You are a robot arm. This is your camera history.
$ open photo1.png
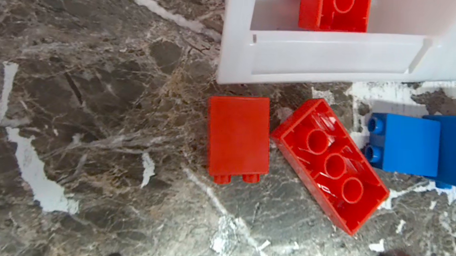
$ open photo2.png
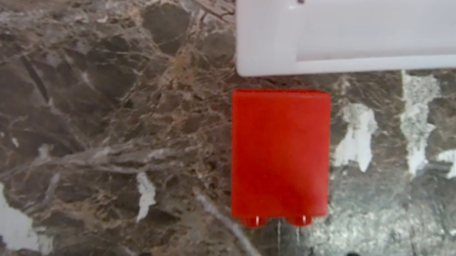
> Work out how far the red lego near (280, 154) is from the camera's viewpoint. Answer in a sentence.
Its depth is about 108 millimeters.
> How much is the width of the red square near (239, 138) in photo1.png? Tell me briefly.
Best guess: 32 millimeters.
